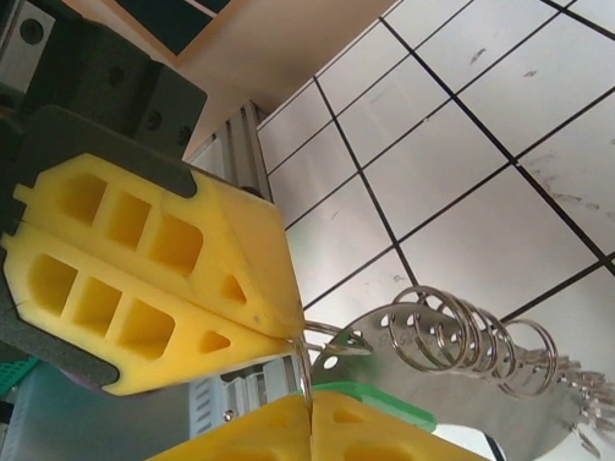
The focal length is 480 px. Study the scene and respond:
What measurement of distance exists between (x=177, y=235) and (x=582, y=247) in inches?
9.83

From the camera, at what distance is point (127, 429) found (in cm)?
47.0

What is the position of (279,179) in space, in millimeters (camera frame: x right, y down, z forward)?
(-30, -55, 522)

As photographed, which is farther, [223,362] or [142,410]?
[142,410]

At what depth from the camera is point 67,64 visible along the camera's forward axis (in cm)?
13.0

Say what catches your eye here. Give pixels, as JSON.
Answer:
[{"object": "flat grey keyring", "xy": [510, 421]}, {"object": "small bright-green key", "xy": [380, 398]}]

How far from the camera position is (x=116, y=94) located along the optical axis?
5.51 inches

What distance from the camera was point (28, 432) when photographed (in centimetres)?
61.2

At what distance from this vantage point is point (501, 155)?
343 millimetres

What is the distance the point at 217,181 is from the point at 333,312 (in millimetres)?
282

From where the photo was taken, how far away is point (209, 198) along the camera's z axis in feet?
0.323

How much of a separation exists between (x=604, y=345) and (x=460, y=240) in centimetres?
11.2

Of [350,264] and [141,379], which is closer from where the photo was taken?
[141,379]

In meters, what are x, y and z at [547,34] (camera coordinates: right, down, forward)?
(0.184, -0.150, 0.374)

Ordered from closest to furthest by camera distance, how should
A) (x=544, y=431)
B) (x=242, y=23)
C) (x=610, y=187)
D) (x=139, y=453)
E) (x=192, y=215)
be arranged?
(x=192, y=215) → (x=544, y=431) → (x=610, y=187) → (x=139, y=453) → (x=242, y=23)

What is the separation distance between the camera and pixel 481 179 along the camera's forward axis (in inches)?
13.54

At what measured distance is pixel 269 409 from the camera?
0.082 m

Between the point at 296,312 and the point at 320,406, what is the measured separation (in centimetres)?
2.7
